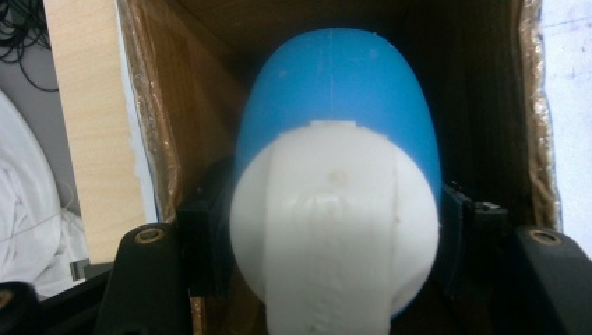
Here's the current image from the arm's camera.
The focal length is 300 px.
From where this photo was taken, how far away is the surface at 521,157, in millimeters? 79
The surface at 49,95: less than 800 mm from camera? No
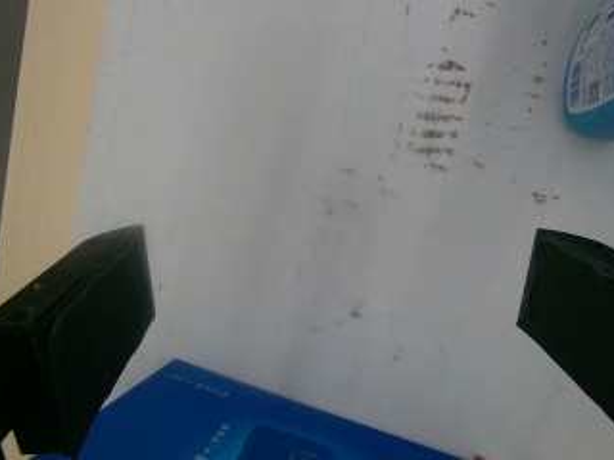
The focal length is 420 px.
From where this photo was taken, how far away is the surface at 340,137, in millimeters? 294
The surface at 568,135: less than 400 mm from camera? Yes
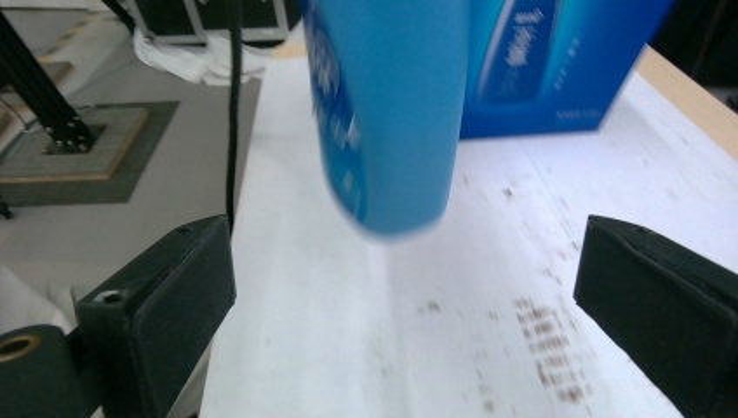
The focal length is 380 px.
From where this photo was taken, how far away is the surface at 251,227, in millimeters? 342
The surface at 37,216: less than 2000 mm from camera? Yes
